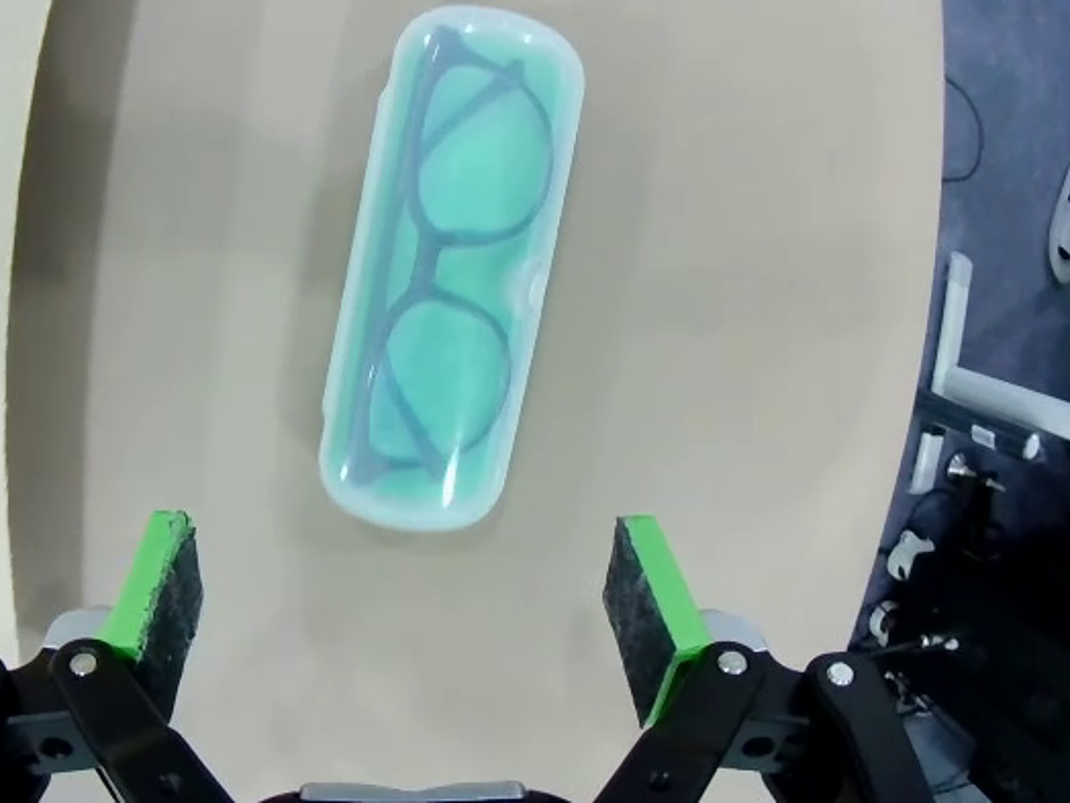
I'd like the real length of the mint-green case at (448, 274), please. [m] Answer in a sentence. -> I make the mint-green case at (448, 274) about 0.168 m.
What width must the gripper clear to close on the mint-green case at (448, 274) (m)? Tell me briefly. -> Roughly 0.062 m.
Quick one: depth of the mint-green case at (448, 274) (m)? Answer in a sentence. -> The mint-green case at (448, 274) sits about 0.223 m away.
